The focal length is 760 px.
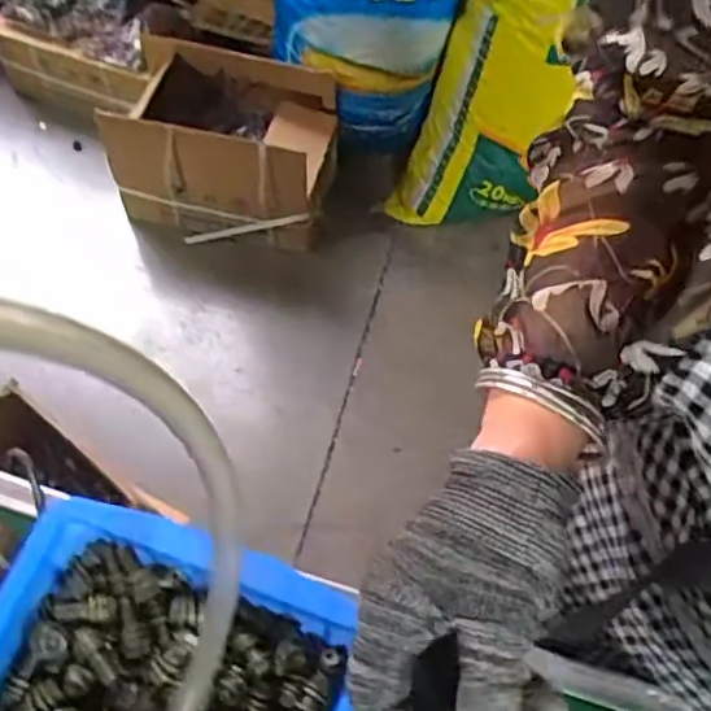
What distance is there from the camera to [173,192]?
141.4 cm

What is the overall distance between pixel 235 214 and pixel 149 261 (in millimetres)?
238

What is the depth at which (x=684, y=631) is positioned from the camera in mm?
357

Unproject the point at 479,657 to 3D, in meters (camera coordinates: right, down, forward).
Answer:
(0.046, 0.111, 0.281)

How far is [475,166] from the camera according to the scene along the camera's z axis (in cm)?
138.5

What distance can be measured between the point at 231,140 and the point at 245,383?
1.412ft

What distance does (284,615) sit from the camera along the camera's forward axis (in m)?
0.396

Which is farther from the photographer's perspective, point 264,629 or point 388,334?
point 388,334

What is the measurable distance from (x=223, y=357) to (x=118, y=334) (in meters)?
0.332

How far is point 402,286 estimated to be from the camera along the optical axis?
4.703 feet

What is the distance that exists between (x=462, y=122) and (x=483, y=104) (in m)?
0.057

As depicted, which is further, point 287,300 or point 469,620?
point 287,300

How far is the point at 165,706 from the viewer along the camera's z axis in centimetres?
39.1

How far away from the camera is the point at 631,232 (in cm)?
32.2

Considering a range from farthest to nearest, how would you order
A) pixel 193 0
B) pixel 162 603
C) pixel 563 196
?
pixel 193 0
pixel 162 603
pixel 563 196

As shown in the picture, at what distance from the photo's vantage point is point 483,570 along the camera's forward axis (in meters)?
0.282

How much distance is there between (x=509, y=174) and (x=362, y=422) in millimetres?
526

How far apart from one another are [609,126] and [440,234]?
1175mm

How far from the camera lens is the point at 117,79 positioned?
1574 mm

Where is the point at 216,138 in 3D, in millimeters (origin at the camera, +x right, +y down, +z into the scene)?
(-236, -368, 1289)

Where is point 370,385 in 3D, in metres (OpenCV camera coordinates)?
(0.026, 0.052, 1.306)

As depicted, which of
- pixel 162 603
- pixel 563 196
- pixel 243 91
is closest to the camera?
pixel 563 196

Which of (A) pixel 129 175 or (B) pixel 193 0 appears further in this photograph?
(B) pixel 193 0
